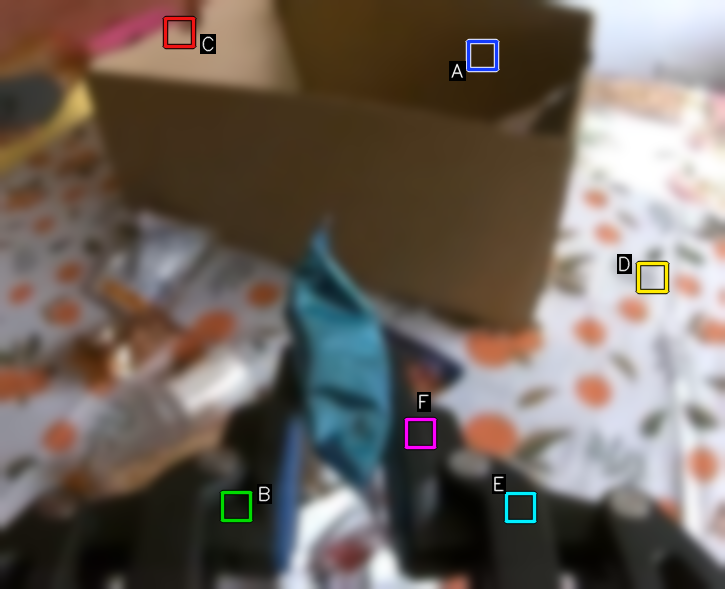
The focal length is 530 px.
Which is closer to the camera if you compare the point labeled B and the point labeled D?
point labeled B
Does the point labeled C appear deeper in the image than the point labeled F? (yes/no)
Yes.
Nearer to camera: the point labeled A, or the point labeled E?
point labeled E
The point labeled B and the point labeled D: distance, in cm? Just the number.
31.8
